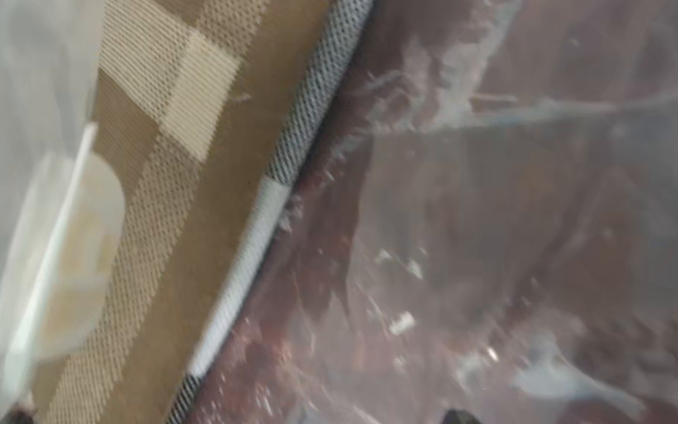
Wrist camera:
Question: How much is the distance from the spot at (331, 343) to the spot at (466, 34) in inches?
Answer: 3.8 inches

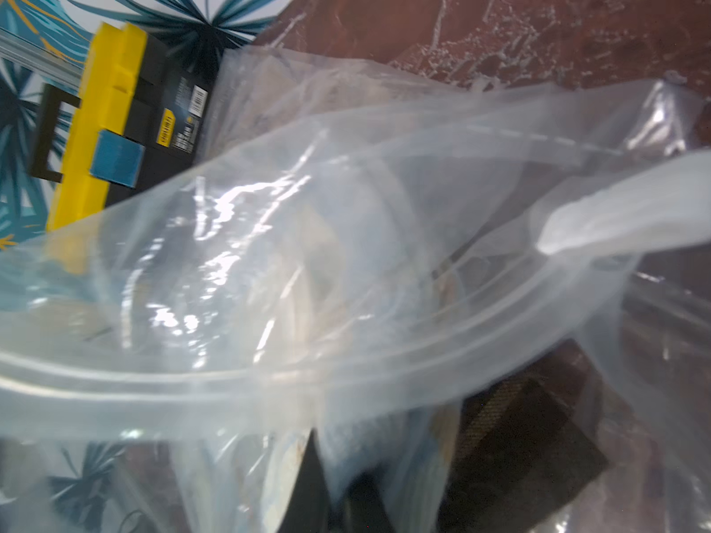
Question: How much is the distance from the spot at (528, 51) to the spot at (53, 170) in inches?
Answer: 24.5 inches

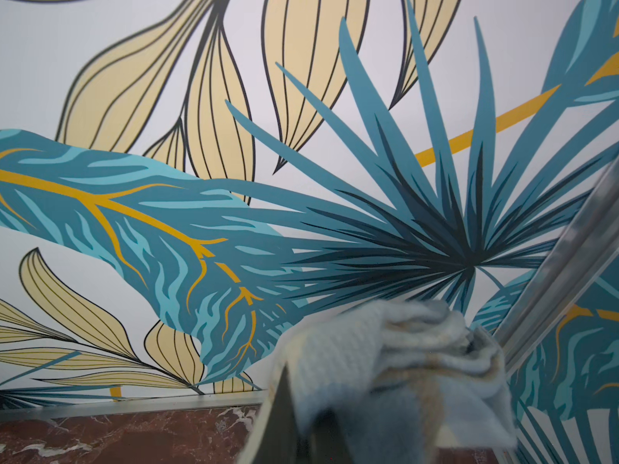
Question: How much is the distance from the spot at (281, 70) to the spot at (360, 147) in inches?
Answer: 3.7 inches

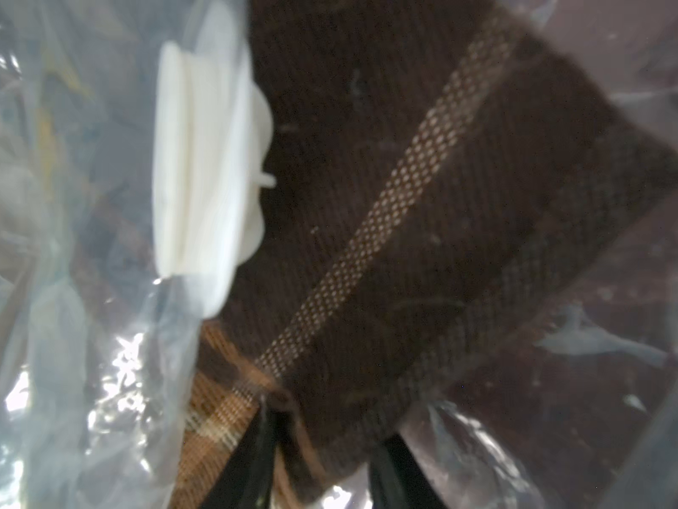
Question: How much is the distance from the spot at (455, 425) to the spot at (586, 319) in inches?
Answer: 2.0 inches

